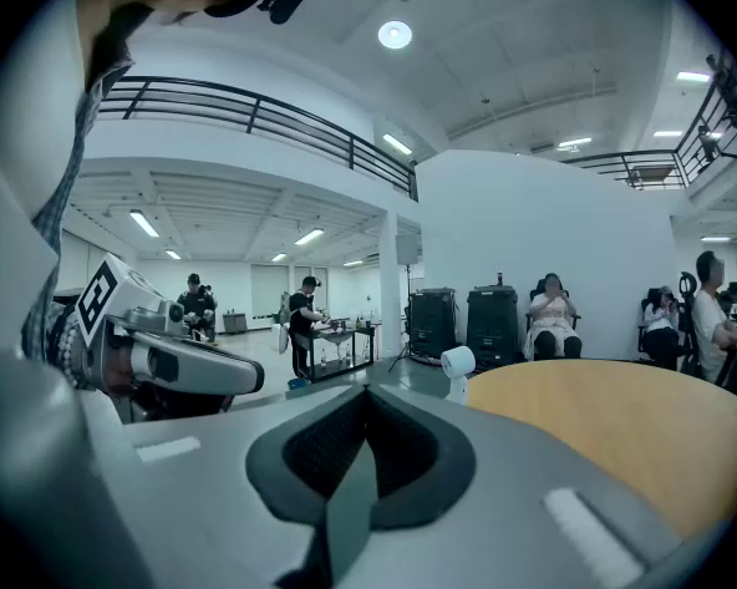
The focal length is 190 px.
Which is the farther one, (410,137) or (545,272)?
(410,137)

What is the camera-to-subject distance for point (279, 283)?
4931 millimetres

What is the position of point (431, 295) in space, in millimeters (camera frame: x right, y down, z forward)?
(791, 15, 2288)

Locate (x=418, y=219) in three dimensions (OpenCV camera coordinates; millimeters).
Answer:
(842, -1256, 2966)

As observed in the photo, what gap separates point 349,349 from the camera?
8.796 ft

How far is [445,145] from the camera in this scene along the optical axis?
367.1cm

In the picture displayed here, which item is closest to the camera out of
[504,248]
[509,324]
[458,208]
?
[509,324]

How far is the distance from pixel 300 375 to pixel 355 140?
10.885ft

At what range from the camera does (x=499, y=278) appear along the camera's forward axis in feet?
6.530

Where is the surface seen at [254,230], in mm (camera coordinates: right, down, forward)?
(-2157, -1200, 3159)

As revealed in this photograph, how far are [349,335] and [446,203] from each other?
7.899 ft

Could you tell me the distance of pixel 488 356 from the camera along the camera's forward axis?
176.7 cm

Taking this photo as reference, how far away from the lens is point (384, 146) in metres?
3.544

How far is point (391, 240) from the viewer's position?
2.567 meters

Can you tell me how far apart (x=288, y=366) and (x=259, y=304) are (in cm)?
289.4

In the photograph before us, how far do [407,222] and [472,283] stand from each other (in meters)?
1.382

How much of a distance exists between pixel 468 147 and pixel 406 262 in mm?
4100

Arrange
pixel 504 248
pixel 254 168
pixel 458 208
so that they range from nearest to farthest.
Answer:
pixel 254 168 → pixel 504 248 → pixel 458 208

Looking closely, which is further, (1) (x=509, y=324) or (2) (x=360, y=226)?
(2) (x=360, y=226)

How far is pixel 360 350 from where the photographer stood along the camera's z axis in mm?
2761

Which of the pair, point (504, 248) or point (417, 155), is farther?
point (417, 155)

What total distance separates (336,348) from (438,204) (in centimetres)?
262.3

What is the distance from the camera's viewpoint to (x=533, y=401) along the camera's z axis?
0.332m
